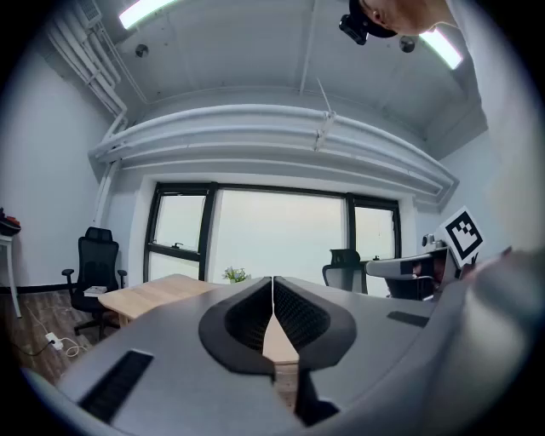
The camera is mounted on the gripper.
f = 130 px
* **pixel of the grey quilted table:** Not in frame.
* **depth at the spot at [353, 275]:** 1.0 meters.
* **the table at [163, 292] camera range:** 0.6 meters.
